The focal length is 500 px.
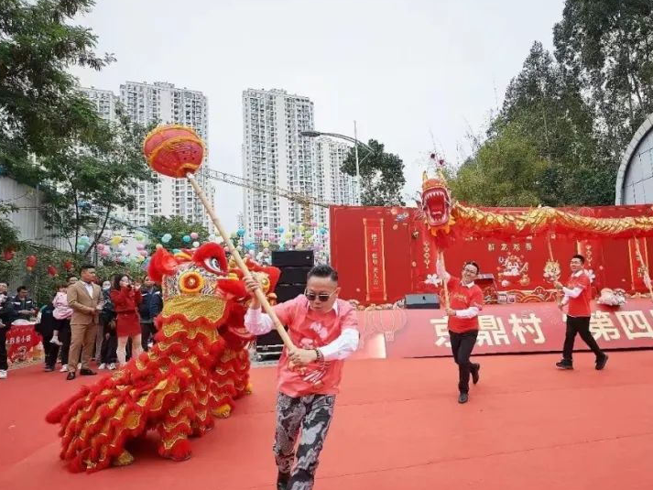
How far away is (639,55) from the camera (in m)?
20.9

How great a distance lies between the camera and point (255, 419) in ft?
15.0

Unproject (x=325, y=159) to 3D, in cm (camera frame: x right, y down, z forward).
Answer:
(7, -610, 3633)

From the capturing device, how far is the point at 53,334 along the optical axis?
8972 mm

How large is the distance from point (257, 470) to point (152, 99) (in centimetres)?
3474

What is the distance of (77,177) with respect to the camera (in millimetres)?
19662

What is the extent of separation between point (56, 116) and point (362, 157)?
19.6m

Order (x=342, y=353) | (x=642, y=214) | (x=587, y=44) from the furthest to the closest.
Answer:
(x=587, y=44)
(x=642, y=214)
(x=342, y=353)

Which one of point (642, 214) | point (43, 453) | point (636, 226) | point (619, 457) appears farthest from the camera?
point (642, 214)

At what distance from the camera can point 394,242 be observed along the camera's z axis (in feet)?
43.2

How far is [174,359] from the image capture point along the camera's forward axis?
13.2 ft

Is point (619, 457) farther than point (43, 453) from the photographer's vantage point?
No

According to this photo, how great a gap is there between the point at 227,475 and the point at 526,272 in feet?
38.5

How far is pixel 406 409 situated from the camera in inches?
180

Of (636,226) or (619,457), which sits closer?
(619,457)

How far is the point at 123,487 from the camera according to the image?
127 inches

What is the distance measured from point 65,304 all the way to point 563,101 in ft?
83.7

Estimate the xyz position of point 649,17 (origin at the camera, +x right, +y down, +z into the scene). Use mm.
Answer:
(13920, -9810, 20076)

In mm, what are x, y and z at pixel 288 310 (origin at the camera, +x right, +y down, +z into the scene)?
(-203, 364, 2808)

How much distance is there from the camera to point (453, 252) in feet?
43.2

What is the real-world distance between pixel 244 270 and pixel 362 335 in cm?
541

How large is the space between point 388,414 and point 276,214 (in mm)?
33353

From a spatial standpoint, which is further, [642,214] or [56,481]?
[642,214]
